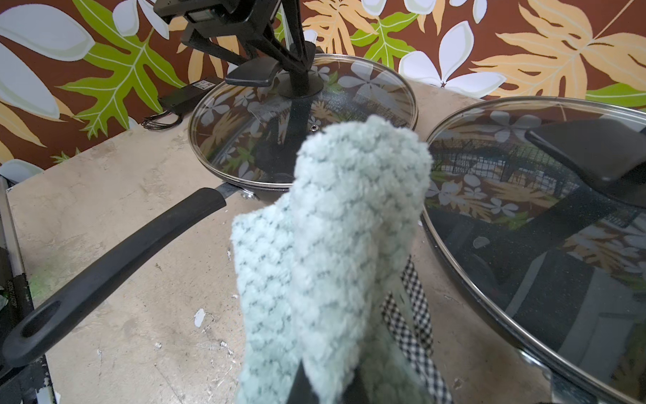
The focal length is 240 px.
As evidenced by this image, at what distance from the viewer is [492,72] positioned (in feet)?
1.572

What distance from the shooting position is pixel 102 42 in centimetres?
46.6

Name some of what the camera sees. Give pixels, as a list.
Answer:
- pale teal cloth [339, 230]

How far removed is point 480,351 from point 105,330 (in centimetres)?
38.1

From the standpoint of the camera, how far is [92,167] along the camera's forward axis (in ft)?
1.448

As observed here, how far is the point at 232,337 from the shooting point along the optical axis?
0.801 feet

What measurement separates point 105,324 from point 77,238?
0.155 metres

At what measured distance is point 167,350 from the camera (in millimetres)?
242

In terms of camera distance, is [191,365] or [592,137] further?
[191,365]

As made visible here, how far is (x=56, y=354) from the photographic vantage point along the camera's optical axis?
248 mm

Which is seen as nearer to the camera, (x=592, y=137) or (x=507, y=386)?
(x=592, y=137)

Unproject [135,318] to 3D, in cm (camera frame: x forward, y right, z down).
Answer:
(26.4, -20.6, 12.0)

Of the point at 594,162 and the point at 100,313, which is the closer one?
the point at 594,162

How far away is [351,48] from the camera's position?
0.665m

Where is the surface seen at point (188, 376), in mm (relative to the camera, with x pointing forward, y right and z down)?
(226, -127, 154)

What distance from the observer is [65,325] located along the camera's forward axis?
0.529ft

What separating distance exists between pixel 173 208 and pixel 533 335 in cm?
29.0

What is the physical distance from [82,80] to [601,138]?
0.724 m
